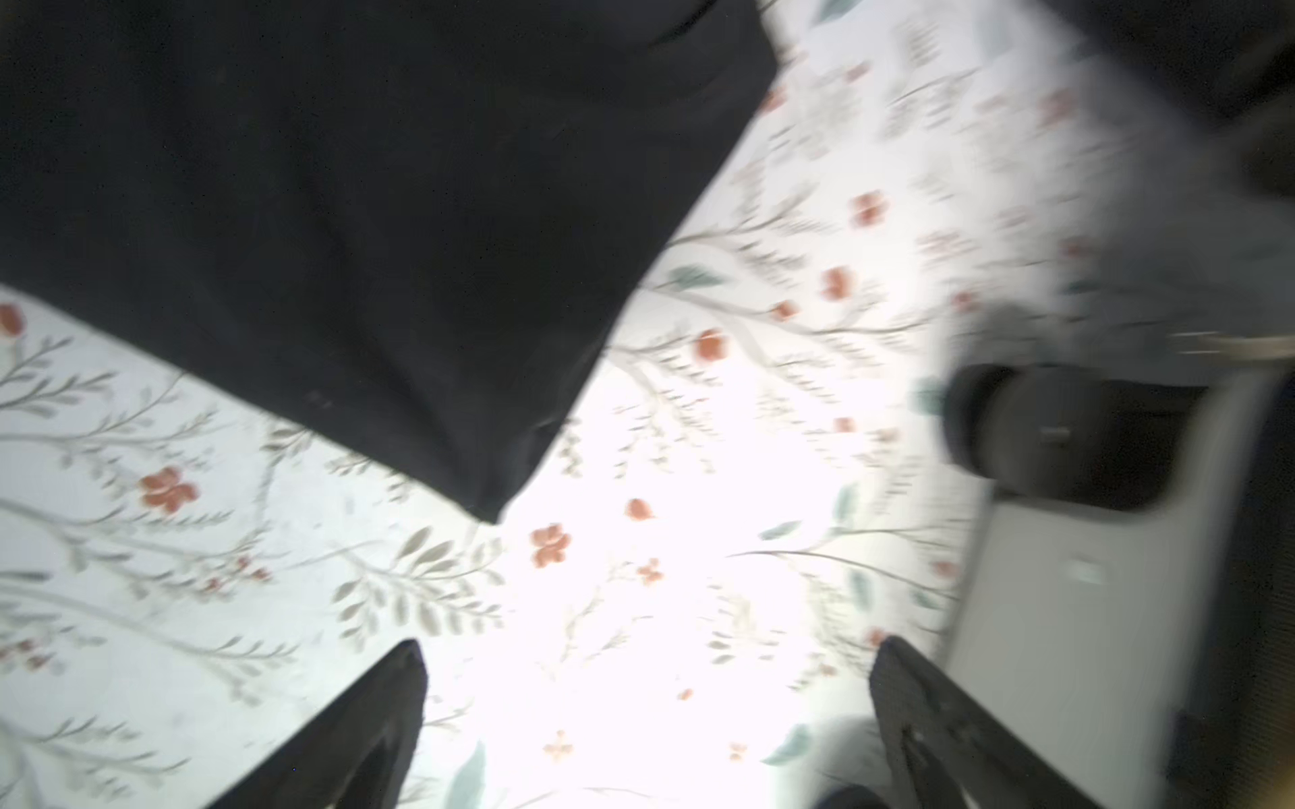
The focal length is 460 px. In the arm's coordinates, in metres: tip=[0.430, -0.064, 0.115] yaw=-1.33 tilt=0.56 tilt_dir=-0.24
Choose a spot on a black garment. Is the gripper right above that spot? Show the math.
Black garment: pixel (361, 203)
Where the gripper would land: (576, 541)
Gap right in the picture ≈ -0.074 m
Gap up in the picture ≈ 0.115 m
Picture right, in the arm's axes = (cos(yaw), sin(yaw)) = (cos(-1.33), sin(-1.33)) = (0.238, -0.971)
Picture up, in the arm's axes = (-sin(yaw), cos(yaw)) = (0.971, 0.238)
Move = gap right · picture right + gap up · picture up = -0.074 · (0.238, -0.971) + 0.115 · (0.971, 0.238) = (0.094, 0.099) m
New position = tip + move = (0.430, -0.064) + (0.094, 0.099) = (0.524, 0.035) m
Length of the move = √(0.094² + 0.099²) = 0.137 m
Lined up (within 0.02 m)? 0.137 ≥ 0.02, so no
